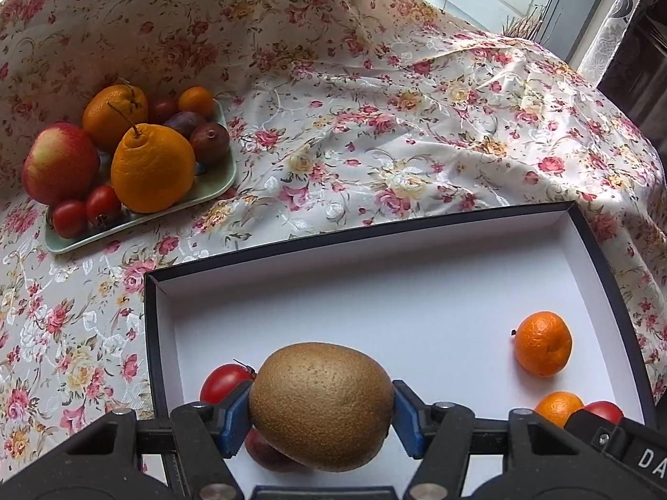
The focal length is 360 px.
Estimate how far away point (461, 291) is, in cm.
23.8
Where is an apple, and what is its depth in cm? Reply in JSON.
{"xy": [62, 164], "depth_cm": 21.1}
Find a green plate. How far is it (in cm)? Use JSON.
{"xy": [219, 176], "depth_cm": 27.0}
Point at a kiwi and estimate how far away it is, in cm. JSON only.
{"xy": [320, 399], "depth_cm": 11.6}
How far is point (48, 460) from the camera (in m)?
0.057
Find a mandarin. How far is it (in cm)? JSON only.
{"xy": [543, 339], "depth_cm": 19.5}
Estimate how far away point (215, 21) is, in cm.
24.7
